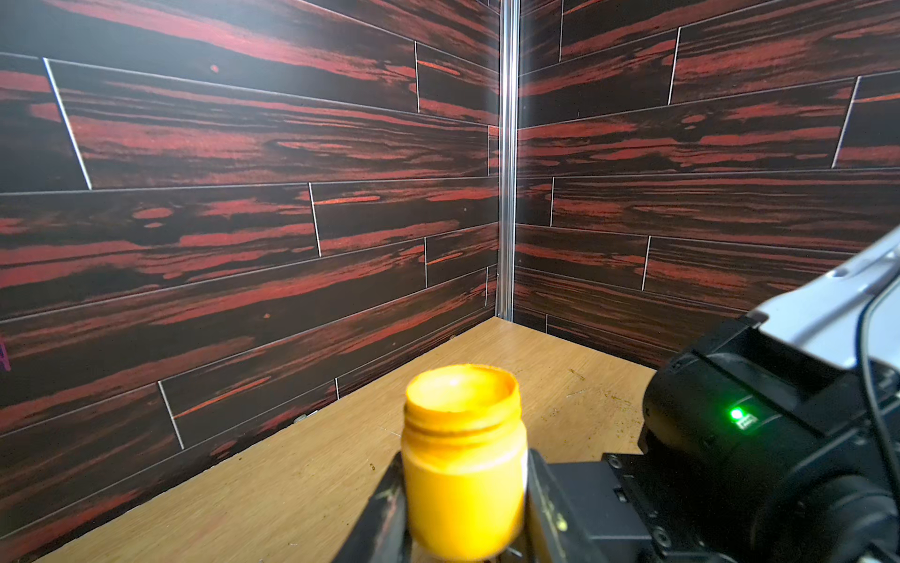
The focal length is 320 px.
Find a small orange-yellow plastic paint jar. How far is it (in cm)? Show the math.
Position in the image: (464, 448)
Edge pixels: (403, 462), (526, 462)
Apparent size = 526 - 403 = 123 px
True size: about 2.9 cm
Distance = focal length * true size / apparent size = 320 * 2.9 / 123 = 7.5 cm
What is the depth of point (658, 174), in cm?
60.7
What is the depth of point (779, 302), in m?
0.16
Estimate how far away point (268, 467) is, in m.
0.46
